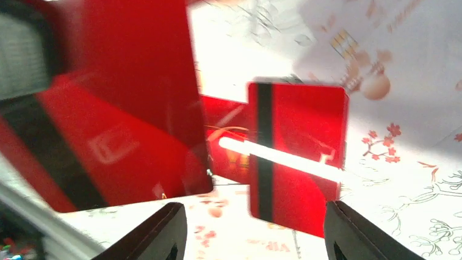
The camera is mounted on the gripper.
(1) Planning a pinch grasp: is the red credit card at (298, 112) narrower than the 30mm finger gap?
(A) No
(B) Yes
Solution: (A)
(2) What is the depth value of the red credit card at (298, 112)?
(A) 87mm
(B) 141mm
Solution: (B)
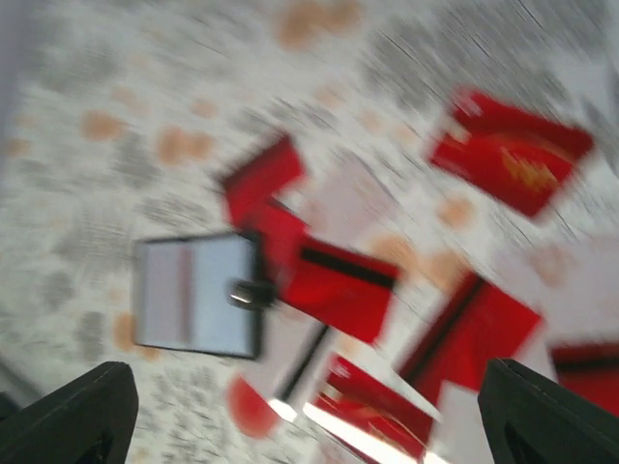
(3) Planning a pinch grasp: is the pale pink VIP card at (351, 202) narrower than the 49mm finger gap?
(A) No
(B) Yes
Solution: (A)
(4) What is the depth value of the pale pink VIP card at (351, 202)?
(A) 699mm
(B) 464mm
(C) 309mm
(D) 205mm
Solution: (C)
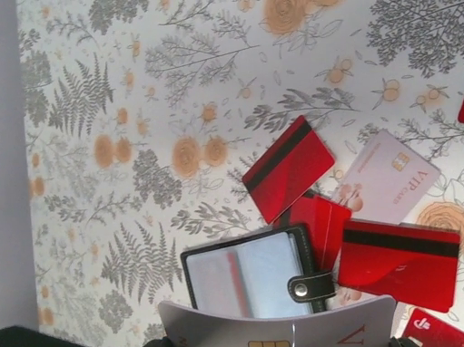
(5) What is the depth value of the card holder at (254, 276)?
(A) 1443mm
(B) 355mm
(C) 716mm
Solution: (B)
